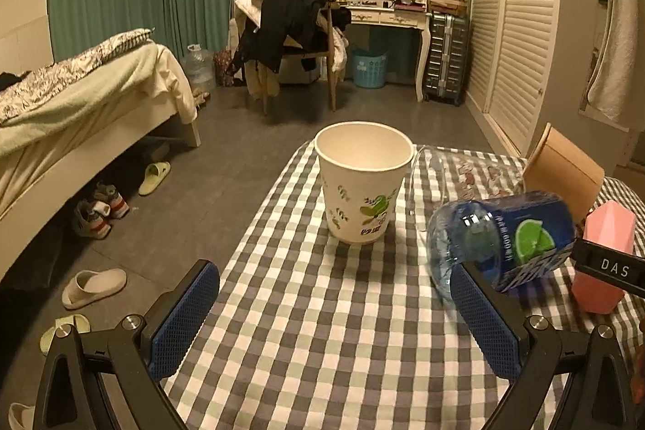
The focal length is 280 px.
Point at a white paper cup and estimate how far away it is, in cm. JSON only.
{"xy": [363, 183], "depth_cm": 17.7}
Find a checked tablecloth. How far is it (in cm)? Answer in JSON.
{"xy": [345, 364], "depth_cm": 14.0}
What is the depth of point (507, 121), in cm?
128.8
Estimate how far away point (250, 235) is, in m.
0.229
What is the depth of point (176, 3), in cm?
236.0
